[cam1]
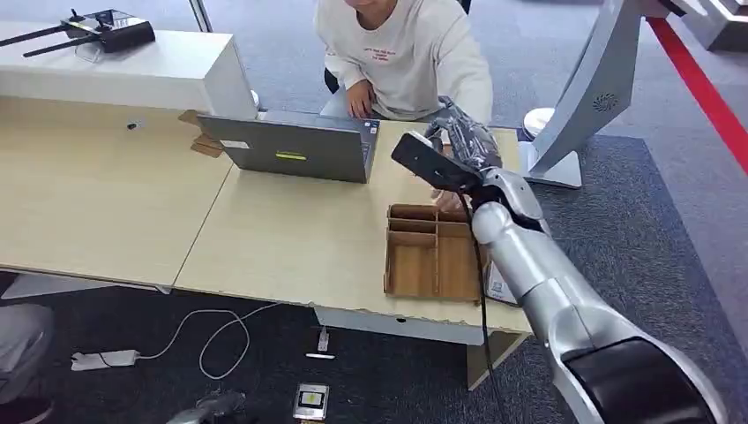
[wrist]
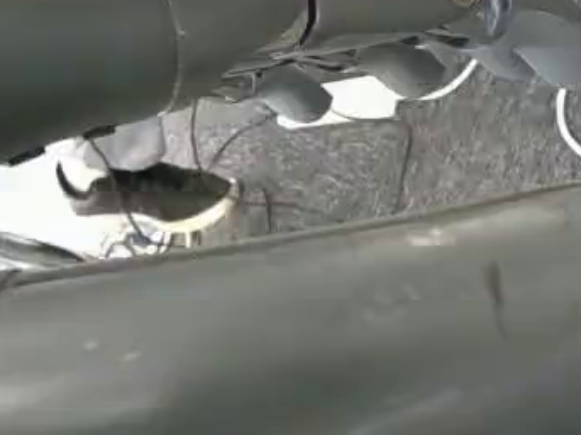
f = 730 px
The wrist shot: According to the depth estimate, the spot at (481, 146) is 0.834 m from the camera.
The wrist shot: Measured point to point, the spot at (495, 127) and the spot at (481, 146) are 0.026 m apart.
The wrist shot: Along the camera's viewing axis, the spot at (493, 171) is 0.809 m out.
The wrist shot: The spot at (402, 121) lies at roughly 0.947 m from the camera.
